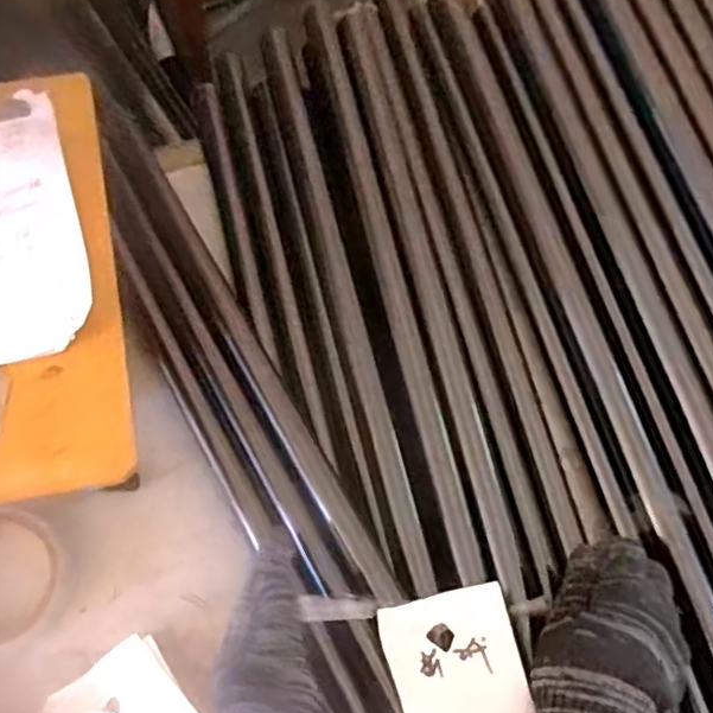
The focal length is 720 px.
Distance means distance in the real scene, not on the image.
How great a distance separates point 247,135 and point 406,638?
41.4cm

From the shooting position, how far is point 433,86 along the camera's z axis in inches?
25.78

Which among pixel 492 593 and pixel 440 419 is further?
pixel 440 419

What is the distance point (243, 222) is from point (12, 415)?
25.3 cm

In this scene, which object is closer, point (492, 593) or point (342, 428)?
point (492, 593)

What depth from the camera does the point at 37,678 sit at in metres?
0.436

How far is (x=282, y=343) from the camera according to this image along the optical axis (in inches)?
21.18

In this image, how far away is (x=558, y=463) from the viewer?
0.530 m

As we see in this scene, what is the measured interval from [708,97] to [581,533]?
1.202ft

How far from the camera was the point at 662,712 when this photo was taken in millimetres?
406

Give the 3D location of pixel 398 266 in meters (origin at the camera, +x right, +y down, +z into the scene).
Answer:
(0.026, -0.060, 0.551)

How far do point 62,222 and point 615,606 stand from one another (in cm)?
40.0

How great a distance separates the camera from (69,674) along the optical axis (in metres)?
0.444

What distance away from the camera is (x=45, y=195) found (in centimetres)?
46.1

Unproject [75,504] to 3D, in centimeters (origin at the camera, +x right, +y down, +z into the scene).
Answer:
(-20.1, 10.7, 48.4)

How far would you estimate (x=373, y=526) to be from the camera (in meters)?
0.480

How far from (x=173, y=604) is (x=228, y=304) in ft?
0.727

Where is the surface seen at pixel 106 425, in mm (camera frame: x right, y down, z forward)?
(-144, 41, 398)

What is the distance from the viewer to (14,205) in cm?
45.5

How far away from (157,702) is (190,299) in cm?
28.5
